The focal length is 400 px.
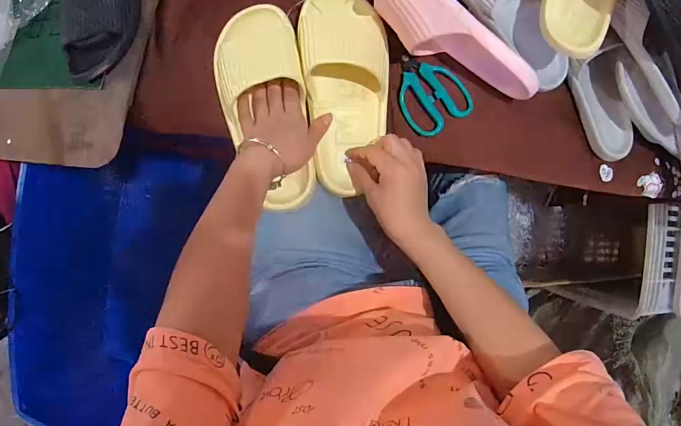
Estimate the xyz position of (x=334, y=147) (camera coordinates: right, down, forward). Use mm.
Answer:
(-7, -76, 466)

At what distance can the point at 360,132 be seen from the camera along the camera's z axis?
46.8cm

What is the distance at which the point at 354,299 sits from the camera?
418 mm

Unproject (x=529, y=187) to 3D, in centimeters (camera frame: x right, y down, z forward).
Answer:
(47.8, -6.7, 93.9)

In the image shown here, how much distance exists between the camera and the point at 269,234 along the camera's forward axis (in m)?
0.464

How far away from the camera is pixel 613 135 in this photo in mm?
470

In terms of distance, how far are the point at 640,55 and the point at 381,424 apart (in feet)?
1.733

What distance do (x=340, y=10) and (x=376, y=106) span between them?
0.415ft

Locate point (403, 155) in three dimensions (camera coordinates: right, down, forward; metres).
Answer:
(0.068, -0.062, 0.427)

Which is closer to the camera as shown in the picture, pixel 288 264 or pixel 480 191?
pixel 288 264

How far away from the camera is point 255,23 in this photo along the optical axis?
438 millimetres

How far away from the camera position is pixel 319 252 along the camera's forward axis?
467mm

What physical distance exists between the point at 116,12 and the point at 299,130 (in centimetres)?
29.8

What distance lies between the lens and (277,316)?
1.385 ft

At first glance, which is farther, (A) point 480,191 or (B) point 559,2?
(A) point 480,191

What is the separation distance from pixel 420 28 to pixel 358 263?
279mm

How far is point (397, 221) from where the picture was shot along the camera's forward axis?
412 millimetres

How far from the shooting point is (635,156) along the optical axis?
19.25 inches

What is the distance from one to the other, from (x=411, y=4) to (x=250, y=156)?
0.230 metres

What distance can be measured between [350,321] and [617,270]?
3.285 feet
